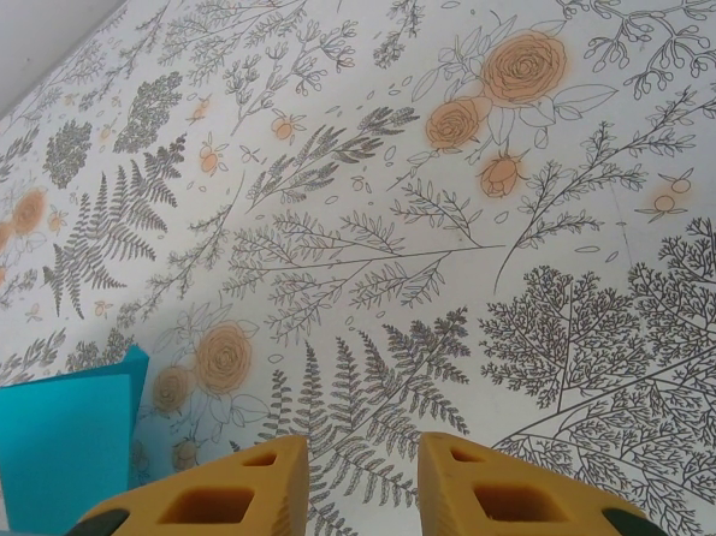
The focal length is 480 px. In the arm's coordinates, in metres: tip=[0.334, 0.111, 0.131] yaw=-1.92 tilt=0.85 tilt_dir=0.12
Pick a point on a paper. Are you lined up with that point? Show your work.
Paper: pixel (65, 446)
Going straight down, the gripper lands at: (494, 438)
Gap right in the image ≈ -0.205 m
Gap up in the image ≈ -0.005 m
Image right, in the arm's axes = (cos(yaw), sin(yaw)) = (cos(-1.92), sin(-1.92)) = (-0.342, -0.940)
Image up, in the arm's axes = (-sin(yaw), cos(yaw)) = (0.940, -0.342)
Move = gap right × image right + gap up × image up = -0.205 × (-0.342, -0.940) + (-0.005) × (0.940, -0.342) = (0.065, 0.194) m
New position = tip + move = (0.334, 0.111) + (0.065, 0.194) = (0.399, 0.305) m
Length of the move = √(0.065² + 0.194²) = 0.205 m
Lined up (within 0.02 m)? 0.205 ≥ 0.02, so no
